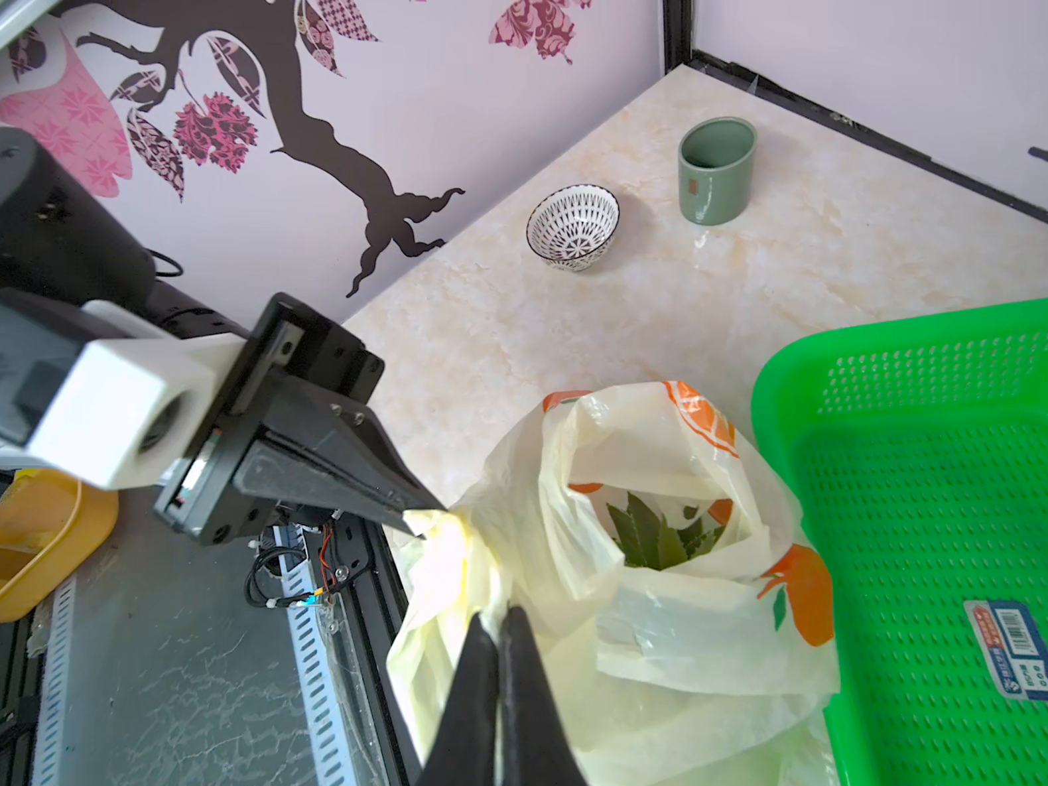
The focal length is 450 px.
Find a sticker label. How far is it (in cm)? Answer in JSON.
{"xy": [1015, 653], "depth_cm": 30.3}
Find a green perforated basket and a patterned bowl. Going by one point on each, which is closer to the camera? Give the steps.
Green perforated basket: at (954, 435), depth ≈ 36.9 cm
Patterned bowl: at (573, 222), depth ≈ 59.1 cm
Compare the depths: 36.9 < 59.1
Answer: green perforated basket
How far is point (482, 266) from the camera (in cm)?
65.0
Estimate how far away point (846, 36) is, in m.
0.509
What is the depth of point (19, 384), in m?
0.107
